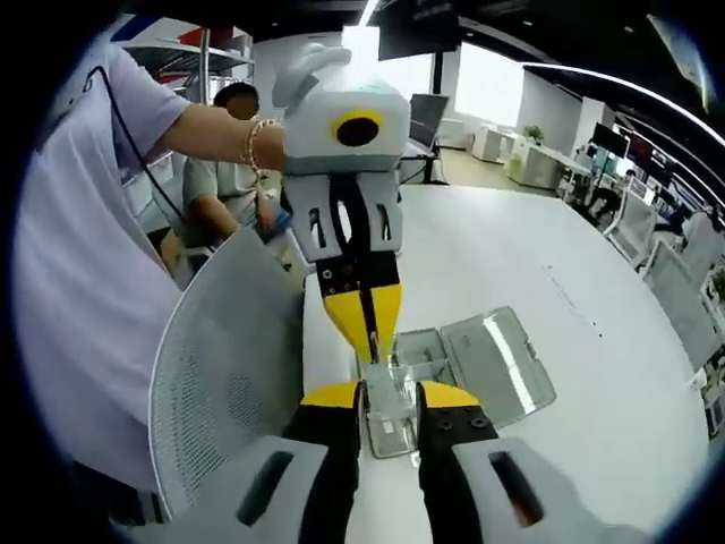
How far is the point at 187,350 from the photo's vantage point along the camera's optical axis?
0.185m

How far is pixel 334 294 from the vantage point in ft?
0.451

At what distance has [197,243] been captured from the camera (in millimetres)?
852

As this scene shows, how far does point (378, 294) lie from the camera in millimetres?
145

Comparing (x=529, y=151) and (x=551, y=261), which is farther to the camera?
(x=529, y=151)

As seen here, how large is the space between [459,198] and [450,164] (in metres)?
3.435

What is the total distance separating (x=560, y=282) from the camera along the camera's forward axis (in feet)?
1.593

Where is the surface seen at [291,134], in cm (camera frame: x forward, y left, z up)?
(11.0, 5.0, 7.9)

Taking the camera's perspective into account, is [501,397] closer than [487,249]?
Yes

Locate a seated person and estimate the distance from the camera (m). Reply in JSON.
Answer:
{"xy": [227, 170], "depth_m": 0.777}

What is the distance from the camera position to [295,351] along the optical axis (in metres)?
0.358

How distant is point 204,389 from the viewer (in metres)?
0.182

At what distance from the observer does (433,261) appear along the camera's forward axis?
0.513 metres

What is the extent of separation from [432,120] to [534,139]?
4015 mm

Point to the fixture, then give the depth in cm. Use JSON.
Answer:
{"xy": [453, 368], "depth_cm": 28.6}

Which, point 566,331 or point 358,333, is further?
point 566,331

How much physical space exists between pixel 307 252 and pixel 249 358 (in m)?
0.222

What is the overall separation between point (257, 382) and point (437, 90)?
1101 mm

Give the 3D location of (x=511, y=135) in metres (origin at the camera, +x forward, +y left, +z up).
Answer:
(3.477, -2.491, 2.678)

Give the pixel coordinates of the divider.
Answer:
[385, 389]
